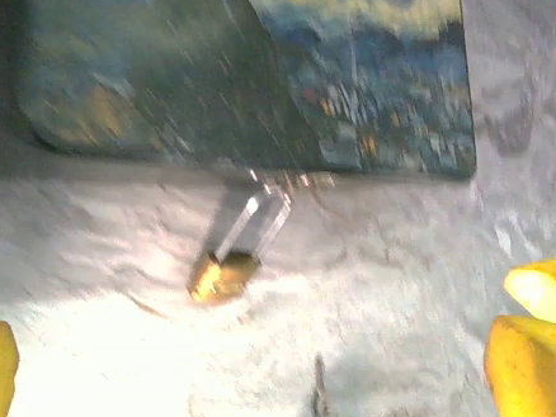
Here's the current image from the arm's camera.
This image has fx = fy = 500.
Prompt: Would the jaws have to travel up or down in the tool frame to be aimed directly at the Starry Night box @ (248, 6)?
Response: It's up in the gripper's frame.

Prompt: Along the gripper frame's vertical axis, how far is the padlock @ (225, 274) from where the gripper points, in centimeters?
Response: Move 8.0cm down.

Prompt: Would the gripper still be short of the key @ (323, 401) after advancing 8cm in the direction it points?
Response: yes

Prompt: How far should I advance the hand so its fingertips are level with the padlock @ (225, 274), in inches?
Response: 4.8in ahead.

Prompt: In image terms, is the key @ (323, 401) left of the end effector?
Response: no

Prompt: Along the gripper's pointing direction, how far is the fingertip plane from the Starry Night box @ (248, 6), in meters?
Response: 0.121m forward.

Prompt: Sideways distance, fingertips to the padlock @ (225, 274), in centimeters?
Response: About 1.0cm left.

